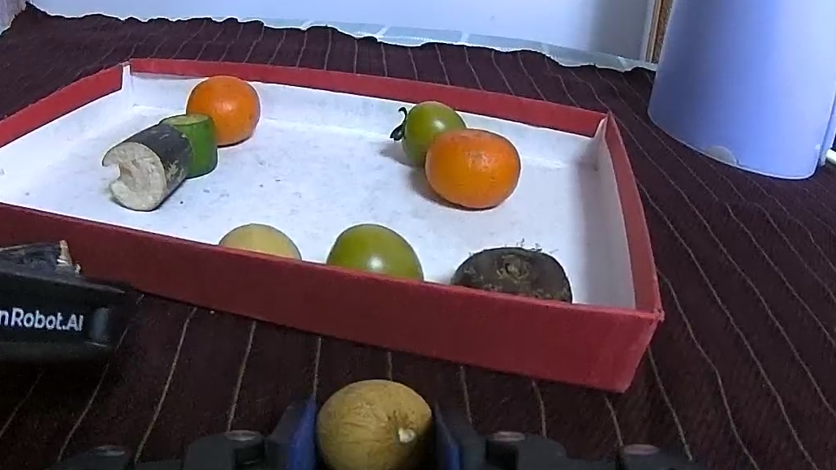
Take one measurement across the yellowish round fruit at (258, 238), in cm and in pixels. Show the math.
Physical span ~ 2.4 cm
Opposite edges: (227, 233), (295, 244)
Apparent span = sqrt((295 - 227)**2 + (244 - 233)**2) = 69 px
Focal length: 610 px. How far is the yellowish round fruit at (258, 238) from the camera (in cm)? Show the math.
Distance from the camera = focal length * physical span / apparent span = 610 * 2.4 / 69 = 21.2 cm
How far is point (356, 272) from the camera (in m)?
0.184
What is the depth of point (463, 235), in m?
0.264
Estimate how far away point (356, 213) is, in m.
0.275
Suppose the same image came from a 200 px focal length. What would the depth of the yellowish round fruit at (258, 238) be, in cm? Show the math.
Distance from the camera = focal length * physical span / apparent span = 200 * 2.4 / 69 = 7.0 cm
